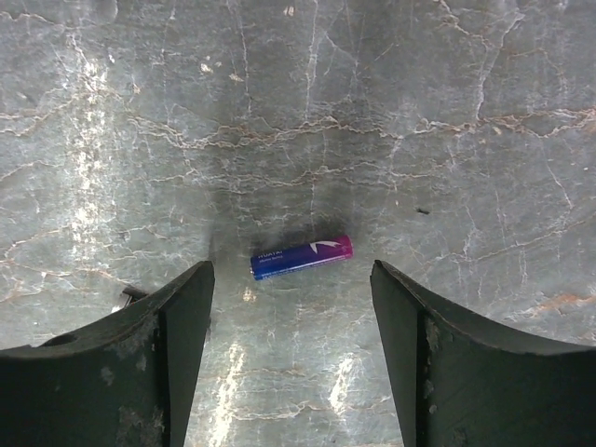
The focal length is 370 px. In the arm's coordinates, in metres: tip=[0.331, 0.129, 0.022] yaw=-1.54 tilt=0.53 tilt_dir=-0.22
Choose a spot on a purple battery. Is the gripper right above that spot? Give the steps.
Purple battery: at (321, 251)
Where the gripper would land: (289, 263)
Offset right in the image ≈ 0.014 m
Offset up in the image ≈ 0.004 m
Image right, in the arm's axes = (cos(yaw), sin(yaw)) = (cos(-1.54), sin(-1.54)) = (0.031, -1.000)
Image up, in the arm's axes = (-sin(yaw), cos(yaw)) = (1.000, 0.031)
Move = offset right × image right + offset up × image up = 0.014 × (0.031, -1.000) + 0.004 × (1.000, 0.031) = (0.004, -0.014) m
Goal = tip + move = (0.331, 0.129) + (0.004, -0.014) = (0.335, 0.115) m
Length of the move = √(0.004² + (-0.014)²) = 0.015 m
Lined up (within 0.02 m)? 0.015 < 0.02, so yes
